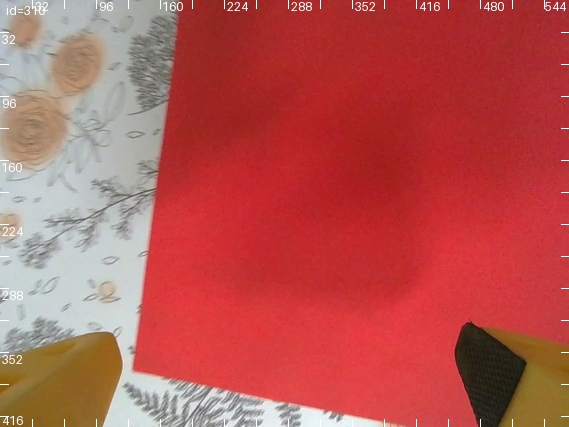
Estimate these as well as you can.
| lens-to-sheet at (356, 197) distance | 15.3 cm |
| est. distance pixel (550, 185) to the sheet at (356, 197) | 7.9 cm |
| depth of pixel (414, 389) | 14.6 cm |
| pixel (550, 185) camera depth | 14.2 cm |
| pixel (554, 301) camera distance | 14.0 cm |
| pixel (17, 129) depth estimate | 18.1 cm |
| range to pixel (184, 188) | 16.6 cm |
